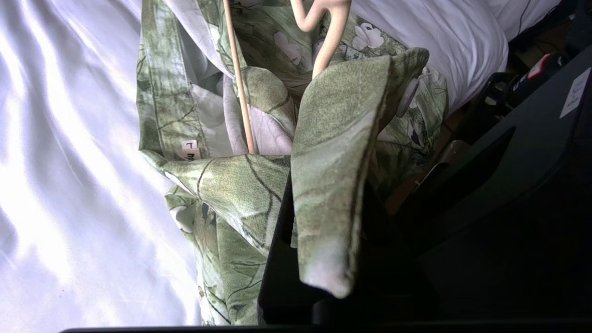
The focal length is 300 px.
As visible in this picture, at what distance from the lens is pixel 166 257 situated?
10.66 inches

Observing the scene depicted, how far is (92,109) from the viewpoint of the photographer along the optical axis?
29.0 centimetres

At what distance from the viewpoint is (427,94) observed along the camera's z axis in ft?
1.45

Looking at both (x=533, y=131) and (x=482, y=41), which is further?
(x=482, y=41)

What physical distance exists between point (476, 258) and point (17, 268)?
32.6cm

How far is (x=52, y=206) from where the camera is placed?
0.26m

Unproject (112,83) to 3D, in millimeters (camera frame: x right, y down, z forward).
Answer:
(-182, -87, 297)

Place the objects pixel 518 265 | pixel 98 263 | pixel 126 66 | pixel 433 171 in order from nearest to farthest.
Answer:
pixel 518 265
pixel 98 263
pixel 126 66
pixel 433 171

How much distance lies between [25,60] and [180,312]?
27.6 centimetres

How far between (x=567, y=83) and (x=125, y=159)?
0.34 meters

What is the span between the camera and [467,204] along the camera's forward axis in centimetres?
19.0

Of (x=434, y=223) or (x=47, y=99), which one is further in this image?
(x=47, y=99)

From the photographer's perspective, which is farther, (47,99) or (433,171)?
(433,171)

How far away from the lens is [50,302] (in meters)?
0.23

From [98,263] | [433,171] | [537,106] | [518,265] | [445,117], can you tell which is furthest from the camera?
[445,117]

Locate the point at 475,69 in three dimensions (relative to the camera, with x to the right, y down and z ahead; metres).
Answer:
(0.323, -0.184, 0.537)

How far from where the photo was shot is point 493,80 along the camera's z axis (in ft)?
1.66

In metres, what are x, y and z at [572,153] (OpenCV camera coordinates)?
(0.121, -0.008, 0.130)

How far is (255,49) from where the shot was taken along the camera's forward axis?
320 millimetres

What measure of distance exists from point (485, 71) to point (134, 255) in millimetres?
640

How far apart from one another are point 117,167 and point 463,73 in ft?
1.77

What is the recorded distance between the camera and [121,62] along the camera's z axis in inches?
12.06

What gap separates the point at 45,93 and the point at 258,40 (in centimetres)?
21.2
